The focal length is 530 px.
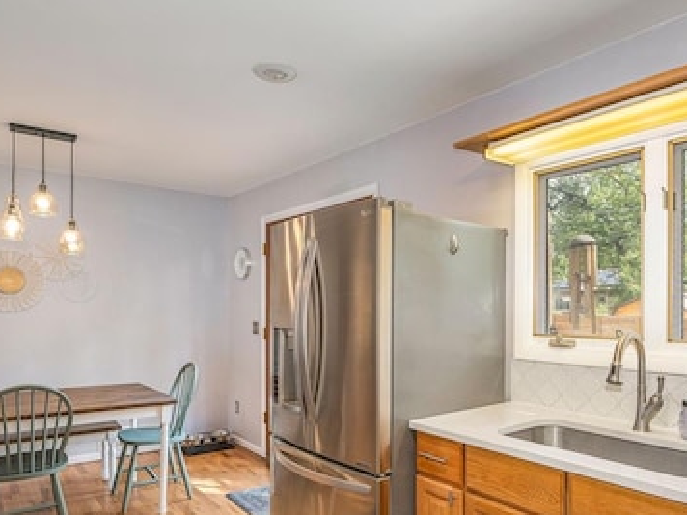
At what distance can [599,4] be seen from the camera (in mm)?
1932

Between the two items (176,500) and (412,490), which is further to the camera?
(176,500)

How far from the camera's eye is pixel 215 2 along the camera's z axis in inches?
83.1

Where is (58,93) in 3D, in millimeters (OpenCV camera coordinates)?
(-1448, -826, 3079)

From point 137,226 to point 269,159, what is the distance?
1702 mm

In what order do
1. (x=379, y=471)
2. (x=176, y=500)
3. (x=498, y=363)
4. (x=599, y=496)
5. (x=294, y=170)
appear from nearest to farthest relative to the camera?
(x=599, y=496) → (x=379, y=471) → (x=498, y=363) → (x=176, y=500) → (x=294, y=170)

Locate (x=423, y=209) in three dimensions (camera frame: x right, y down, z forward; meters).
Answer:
(0.48, -0.27, 3.09)

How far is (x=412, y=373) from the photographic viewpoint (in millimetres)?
2122

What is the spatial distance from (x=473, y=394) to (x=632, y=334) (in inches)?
28.4

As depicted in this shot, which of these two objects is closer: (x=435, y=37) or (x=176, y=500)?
(x=435, y=37)

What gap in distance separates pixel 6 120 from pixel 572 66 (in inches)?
127

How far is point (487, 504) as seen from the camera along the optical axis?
1775mm

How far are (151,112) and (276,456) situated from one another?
6.78ft

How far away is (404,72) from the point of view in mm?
2569

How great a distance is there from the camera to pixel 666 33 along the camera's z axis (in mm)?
2016

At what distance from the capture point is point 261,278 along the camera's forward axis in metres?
4.97

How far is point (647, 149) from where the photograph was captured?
2059 millimetres

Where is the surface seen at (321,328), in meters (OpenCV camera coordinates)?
(-0.08, 0.32, 2.32)

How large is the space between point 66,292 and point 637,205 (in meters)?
4.47

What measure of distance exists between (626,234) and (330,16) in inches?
57.7

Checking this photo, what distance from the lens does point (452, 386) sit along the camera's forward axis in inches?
88.8

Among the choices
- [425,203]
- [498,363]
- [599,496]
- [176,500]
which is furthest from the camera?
[176,500]

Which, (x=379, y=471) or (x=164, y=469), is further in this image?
(x=164, y=469)
